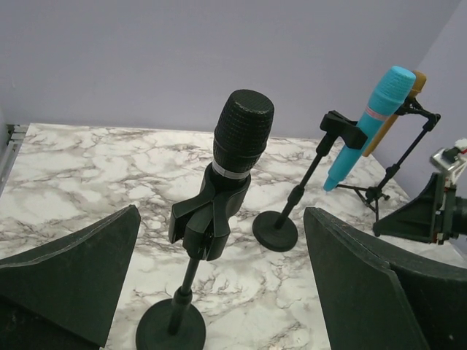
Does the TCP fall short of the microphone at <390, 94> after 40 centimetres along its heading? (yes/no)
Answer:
no
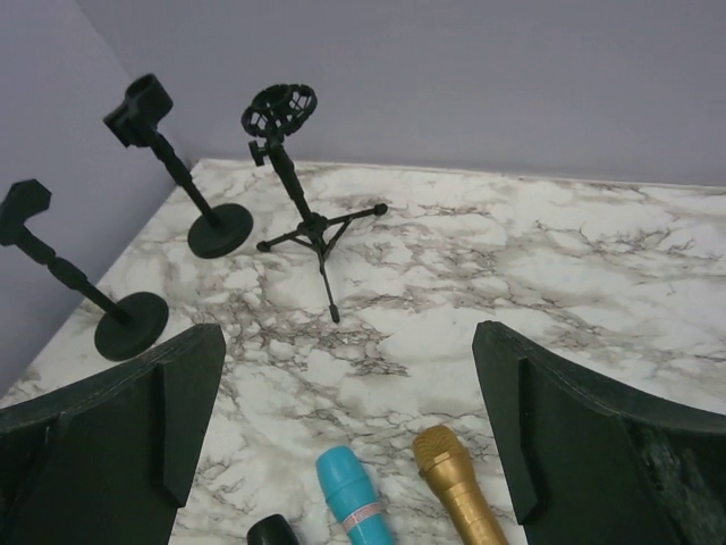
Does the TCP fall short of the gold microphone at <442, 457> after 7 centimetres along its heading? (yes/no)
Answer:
no
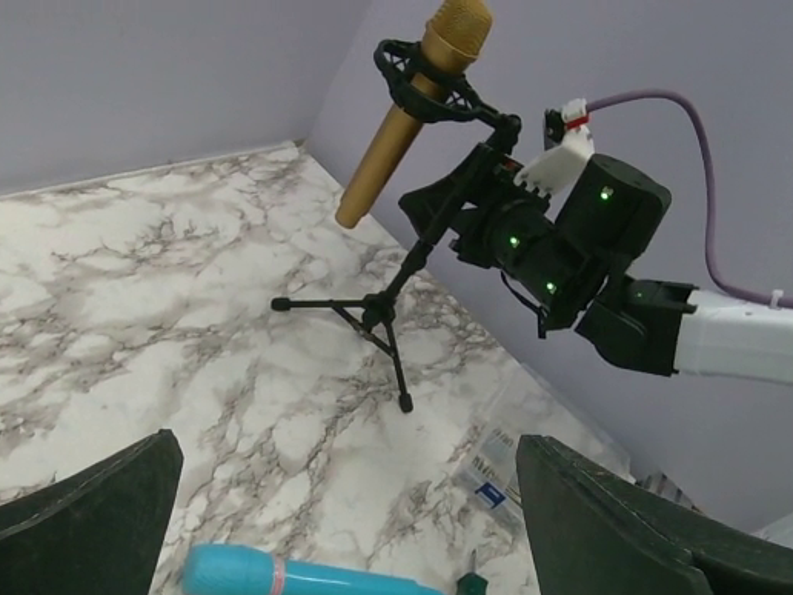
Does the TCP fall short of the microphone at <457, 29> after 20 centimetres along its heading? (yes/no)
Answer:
yes
